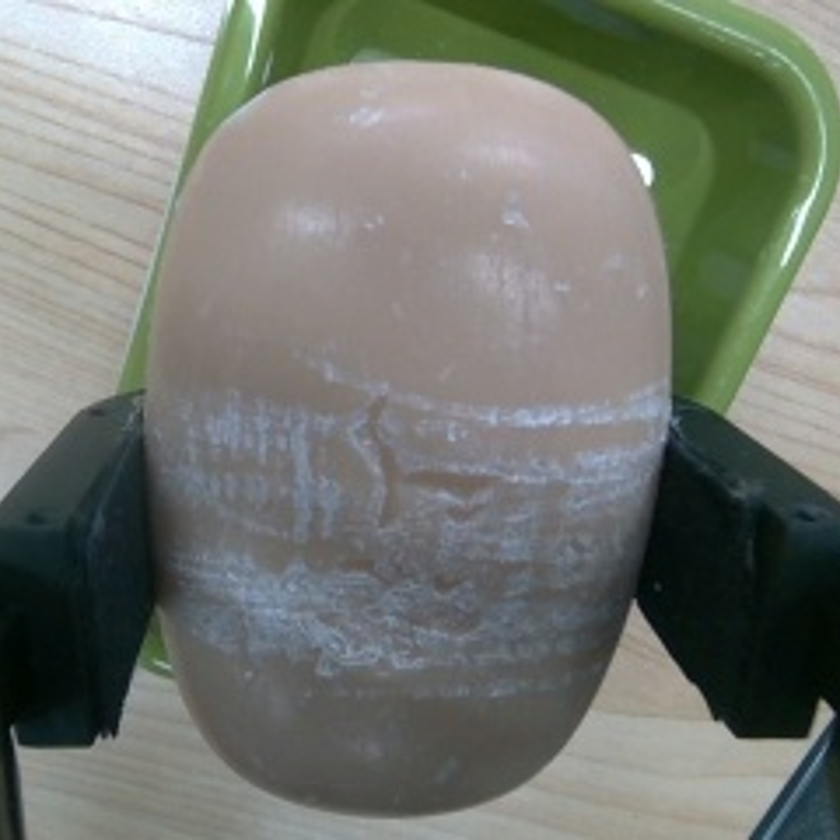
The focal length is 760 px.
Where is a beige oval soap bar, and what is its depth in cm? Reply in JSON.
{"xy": [404, 404], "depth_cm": 6.8}
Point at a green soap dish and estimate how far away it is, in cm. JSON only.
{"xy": [705, 78], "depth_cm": 11.8}
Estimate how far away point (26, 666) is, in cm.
6.9
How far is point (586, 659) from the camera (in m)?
0.082
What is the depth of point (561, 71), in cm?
13.2
